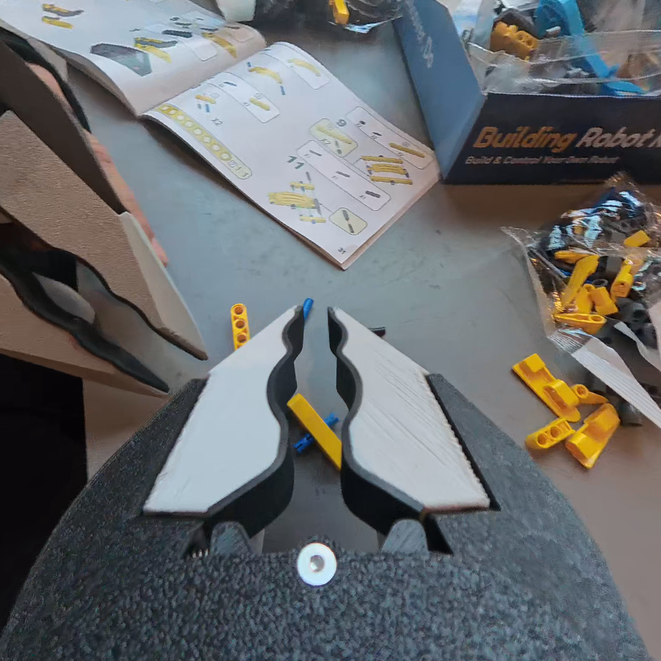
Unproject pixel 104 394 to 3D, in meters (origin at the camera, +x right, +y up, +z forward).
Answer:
(-0.106, -0.030, 0.154)

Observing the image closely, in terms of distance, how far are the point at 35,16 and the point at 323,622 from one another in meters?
0.428

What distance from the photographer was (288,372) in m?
0.102

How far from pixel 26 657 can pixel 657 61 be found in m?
0.315

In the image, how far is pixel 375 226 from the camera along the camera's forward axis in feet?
0.717

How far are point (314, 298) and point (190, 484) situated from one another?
13.7 cm

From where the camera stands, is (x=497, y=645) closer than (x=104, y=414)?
Yes

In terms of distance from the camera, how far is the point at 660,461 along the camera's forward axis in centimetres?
17.3

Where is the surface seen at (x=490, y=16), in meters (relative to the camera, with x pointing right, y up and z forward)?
(0.090, 0.178, 0.208)

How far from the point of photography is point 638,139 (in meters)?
0.228

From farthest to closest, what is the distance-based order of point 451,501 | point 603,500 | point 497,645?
point 603,500 > point 451,501 > point 497,645

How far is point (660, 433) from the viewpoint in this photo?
0.590ft

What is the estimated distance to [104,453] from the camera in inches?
5.64

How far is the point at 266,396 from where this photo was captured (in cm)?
8.8

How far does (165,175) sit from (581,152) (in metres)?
0.269

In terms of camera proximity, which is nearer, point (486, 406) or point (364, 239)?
point (486, 406)

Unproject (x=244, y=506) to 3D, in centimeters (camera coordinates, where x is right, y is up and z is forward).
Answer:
(-1.7, -3.4, 6.3)

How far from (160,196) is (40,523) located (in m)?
0.219

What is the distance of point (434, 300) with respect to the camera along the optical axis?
201 millimetres

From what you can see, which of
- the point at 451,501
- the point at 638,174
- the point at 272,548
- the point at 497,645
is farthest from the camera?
the point at 638,174

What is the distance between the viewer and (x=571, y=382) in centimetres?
18.7

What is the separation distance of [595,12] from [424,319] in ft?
0.876
